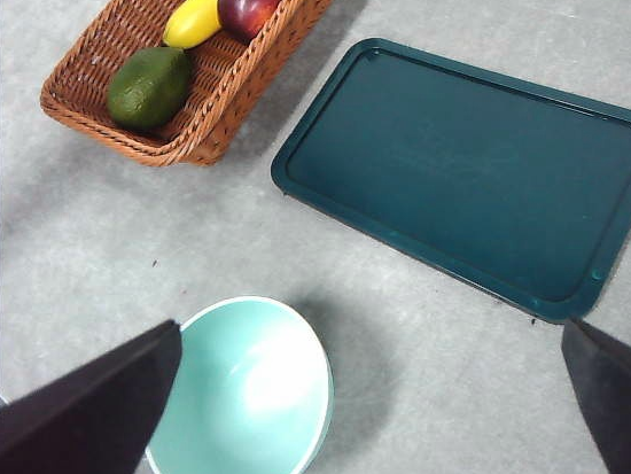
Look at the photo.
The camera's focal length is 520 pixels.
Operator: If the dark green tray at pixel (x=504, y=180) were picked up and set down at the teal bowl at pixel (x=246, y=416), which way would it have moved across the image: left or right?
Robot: left
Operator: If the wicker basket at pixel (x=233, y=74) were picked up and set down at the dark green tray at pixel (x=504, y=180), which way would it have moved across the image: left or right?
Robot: right
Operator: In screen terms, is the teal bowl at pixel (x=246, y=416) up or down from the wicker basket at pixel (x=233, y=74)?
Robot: down
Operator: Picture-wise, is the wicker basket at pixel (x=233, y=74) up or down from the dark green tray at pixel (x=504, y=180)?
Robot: up
